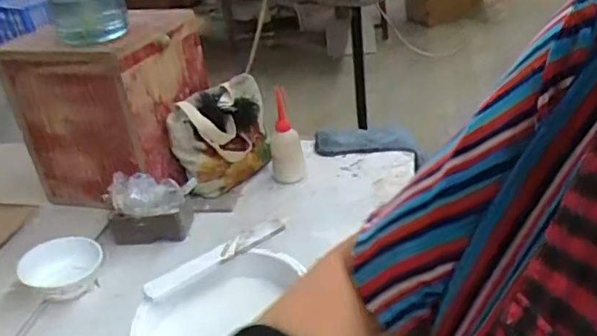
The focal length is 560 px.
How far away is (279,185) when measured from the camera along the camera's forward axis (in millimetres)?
1053

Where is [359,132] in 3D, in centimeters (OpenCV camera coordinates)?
(13.2, -7.7, 119.5)

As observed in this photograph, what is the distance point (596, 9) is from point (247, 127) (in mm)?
914

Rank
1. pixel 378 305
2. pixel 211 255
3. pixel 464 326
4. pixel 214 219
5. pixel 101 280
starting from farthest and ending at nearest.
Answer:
pixel 214 219
pixel 101 280
pixel 211 255
pixel 378 305
pixel 464 326

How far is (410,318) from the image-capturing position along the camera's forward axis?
0.290 metres

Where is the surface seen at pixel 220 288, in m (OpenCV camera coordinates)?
(-0.103, 0.160, 0.743)

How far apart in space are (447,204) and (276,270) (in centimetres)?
53.7

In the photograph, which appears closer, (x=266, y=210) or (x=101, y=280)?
(x=101, y=280)

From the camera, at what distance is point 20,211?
3.476 feet

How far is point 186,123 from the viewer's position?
990mm

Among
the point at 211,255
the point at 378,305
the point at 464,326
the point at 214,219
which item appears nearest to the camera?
the point at 464,326

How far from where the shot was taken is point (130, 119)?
2.884ft

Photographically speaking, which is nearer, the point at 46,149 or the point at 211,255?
the point at 211,255

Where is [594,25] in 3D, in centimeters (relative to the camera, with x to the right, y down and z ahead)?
(11.0, -5.3, 20.2)

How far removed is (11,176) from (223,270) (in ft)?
2.173

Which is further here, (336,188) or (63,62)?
(336,188)

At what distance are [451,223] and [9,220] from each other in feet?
3.329

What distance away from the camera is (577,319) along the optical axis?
0.172m

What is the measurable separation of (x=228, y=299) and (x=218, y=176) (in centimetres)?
31.4

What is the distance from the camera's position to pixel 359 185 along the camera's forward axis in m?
1.037

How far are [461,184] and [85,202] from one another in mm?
932

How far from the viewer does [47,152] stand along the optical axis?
1.004 metres

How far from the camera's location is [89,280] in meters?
0.841
